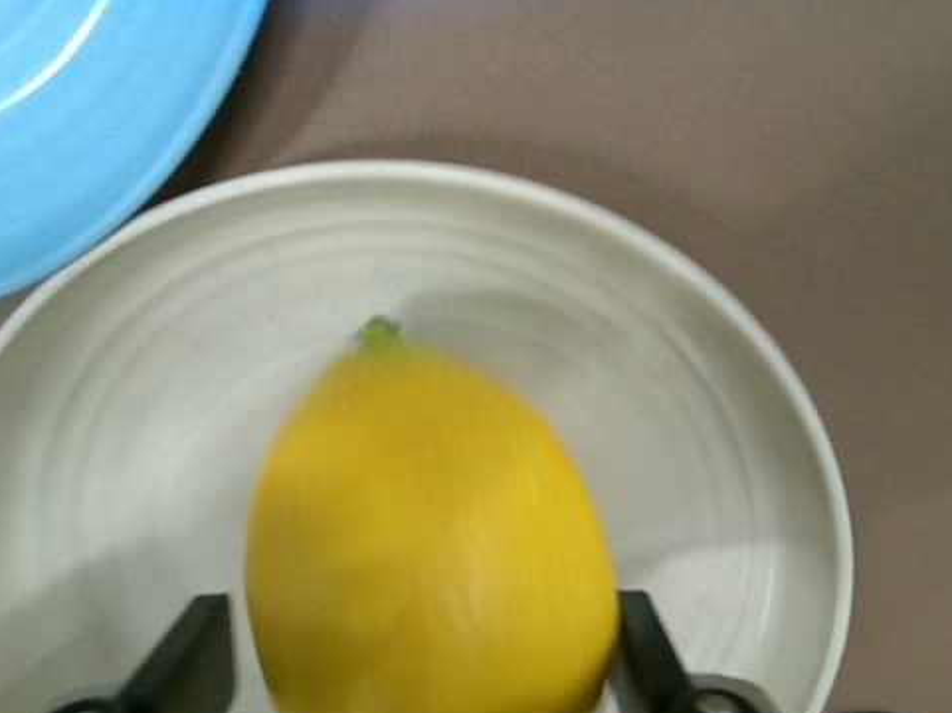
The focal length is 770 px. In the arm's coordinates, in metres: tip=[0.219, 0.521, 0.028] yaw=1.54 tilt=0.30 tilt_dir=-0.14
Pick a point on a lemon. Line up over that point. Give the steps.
Lemon: at (430, 573)
Where the gripper would land: (434, 516)
Error right in the image ≈ 0.005 m
Error up in the image ≈ 0.037 m (as if seen from straight overhead; perspective puts the point's pixel below the landing spot)
Image right, in the arm's axes = (cos(yaw), sin(yaw)) = (cos(1.54), sin(1.54)) = (0.031, 1.000)
Image up, in the arm's axes = (-sin(yaw), cos(yaw)) = (-1.000, 0.031)
Move = error right × image right + error up × image up = 0.005 × (0.031, 1.000) + 0.037 × (-1.000, 0.031) = (-0.037, 0.006) m
Goal = tip + move = (0.219, 0.521) + (-0.037, 0.006) = (0.182, 0.527) m
Distance to move = √((-0.037)² + 0.006²) = 0.037 m
Lined up before moving (within 0.02 m)? 0.037 ≥ 0.02, so no
